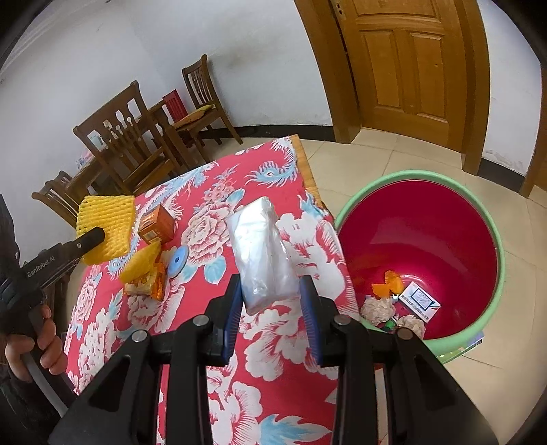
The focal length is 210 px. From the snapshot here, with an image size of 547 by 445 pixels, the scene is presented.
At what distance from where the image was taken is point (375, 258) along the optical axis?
381 mm

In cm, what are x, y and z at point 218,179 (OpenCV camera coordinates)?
(-10.0, -8.9, 38.2)

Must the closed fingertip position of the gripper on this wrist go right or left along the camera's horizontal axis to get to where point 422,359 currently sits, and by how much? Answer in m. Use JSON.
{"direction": "right", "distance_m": 0.050}

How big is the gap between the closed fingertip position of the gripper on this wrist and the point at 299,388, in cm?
9.5

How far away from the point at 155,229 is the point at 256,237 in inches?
9.23

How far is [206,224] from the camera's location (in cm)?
30.3

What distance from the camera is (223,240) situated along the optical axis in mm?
269

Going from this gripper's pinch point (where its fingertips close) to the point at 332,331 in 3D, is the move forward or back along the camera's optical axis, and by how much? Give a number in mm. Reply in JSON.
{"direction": "back", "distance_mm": 58}

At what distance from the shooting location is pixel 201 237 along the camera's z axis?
0.29 m

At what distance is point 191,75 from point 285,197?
6.398 ft

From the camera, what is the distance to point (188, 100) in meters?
1.84

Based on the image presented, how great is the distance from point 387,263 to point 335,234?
10.14 inches

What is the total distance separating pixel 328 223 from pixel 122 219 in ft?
0.79

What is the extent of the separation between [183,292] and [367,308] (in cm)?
33.2

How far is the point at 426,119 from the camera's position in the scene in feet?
3.06

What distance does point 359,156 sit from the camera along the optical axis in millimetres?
1170

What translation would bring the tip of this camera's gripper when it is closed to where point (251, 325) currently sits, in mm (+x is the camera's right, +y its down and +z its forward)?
(-20, 56, 53)

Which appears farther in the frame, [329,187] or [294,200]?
[329,187]

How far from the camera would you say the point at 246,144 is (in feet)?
5.81

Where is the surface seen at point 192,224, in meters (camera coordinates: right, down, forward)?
(-0.125, -0.005, 0.319)

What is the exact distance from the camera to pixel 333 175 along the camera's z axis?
113.8 cm

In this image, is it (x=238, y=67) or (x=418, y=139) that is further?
(x=238, y=67)

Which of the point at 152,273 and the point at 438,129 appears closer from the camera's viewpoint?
the point at 152,273

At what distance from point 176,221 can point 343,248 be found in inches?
10.98

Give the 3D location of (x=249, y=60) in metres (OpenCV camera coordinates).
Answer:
(-0.161, -1.201, 1.167)

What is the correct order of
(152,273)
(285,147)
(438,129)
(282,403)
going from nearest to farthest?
(282,403) < (152,273) < (285,147) < (438,129)

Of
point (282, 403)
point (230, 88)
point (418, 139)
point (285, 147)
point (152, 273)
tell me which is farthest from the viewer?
point (230, 88)
